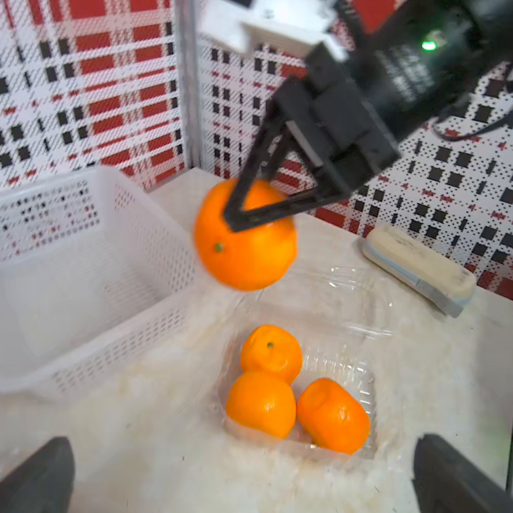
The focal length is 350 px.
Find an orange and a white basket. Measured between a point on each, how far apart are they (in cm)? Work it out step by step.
Orange: at (333, 417), depth ≈ 34.6 cm
White basket: at (69, 261), depth ≈ 58.5 cm
Difference in the image plane ≈ 40.4 cm
Depth difference = 58.5 - 34.6 = 23.9 cm
Total distance = √(difference in the image plane² + depth difference²) = √(40.4² + 23.9²) = 46.9 cm
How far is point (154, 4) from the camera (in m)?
0.66
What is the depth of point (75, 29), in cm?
56.6
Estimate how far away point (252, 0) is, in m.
0.19
